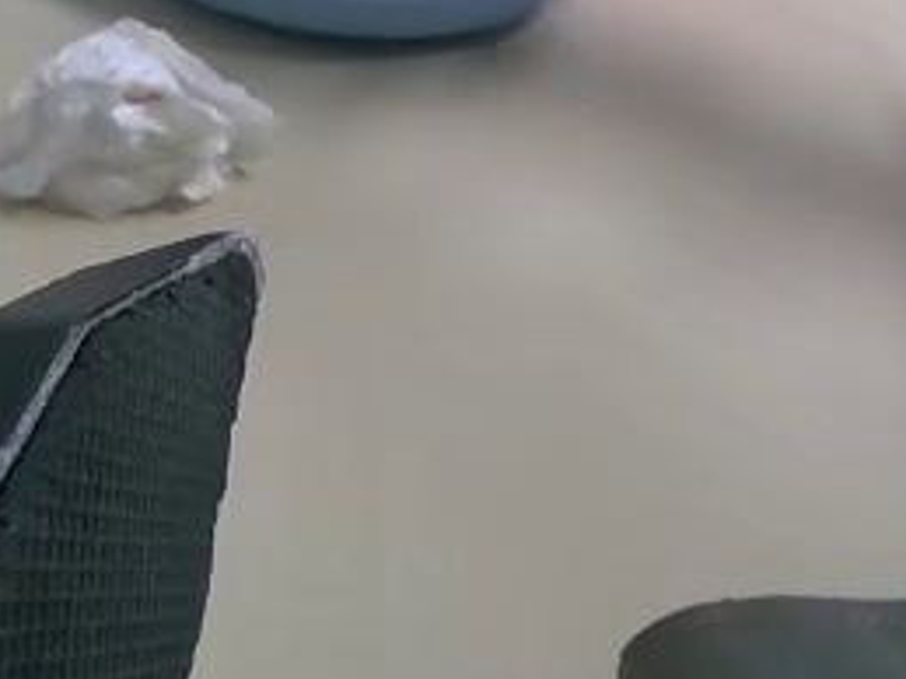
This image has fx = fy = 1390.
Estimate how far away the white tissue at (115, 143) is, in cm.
33.6
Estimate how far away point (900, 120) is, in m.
0.469
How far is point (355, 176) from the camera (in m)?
0.379
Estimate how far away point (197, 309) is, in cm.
8.9
